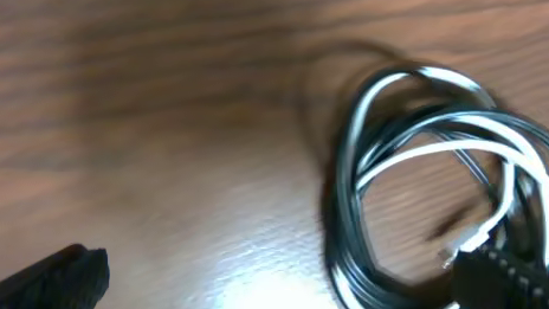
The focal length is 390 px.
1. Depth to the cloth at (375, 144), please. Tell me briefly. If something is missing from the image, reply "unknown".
unknown
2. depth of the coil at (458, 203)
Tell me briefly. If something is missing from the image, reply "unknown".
Estimated at 18.7 cm.
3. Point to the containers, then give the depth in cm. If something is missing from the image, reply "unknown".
unknown
